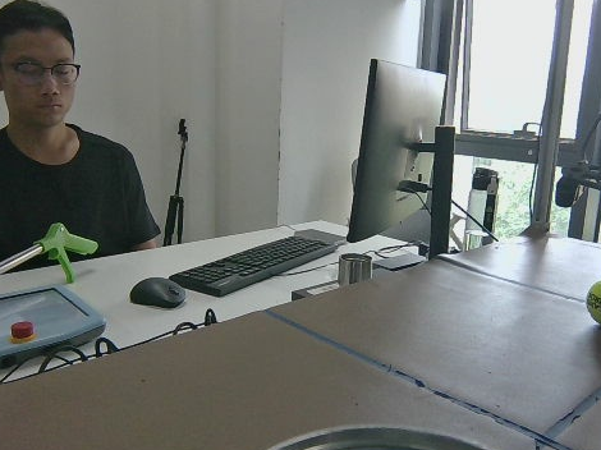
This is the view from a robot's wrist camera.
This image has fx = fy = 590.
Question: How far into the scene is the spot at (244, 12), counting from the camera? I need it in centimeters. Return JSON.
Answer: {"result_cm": 240.2}

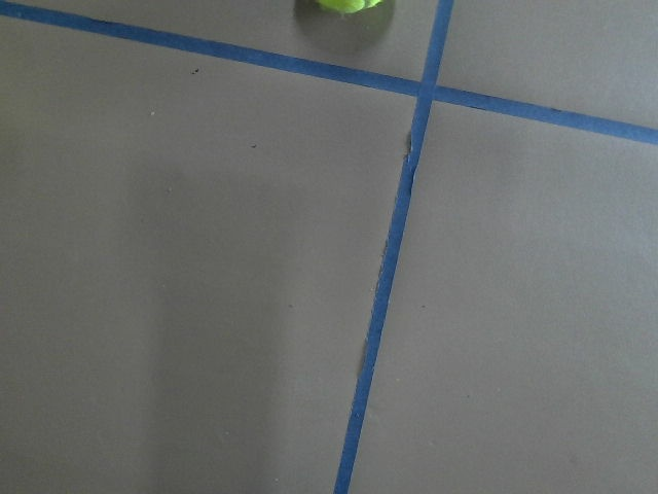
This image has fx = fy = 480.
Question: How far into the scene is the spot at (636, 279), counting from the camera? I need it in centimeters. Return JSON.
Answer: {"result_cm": 33.4}

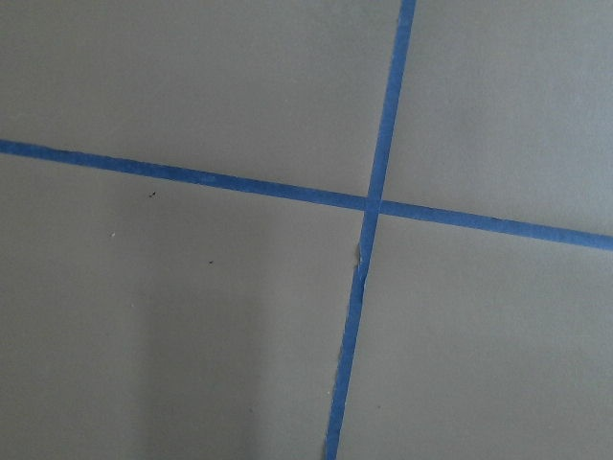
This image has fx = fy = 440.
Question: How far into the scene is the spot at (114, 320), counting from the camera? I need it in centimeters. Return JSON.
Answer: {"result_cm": 32.9}

